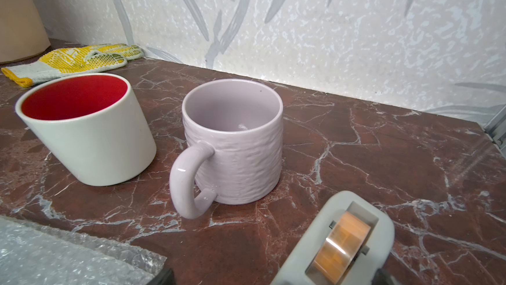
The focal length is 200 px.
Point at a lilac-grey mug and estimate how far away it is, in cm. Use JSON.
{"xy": [230, 158], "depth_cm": 16.4}
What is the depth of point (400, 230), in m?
0.204
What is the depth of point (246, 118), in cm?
23.1
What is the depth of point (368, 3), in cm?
32.4
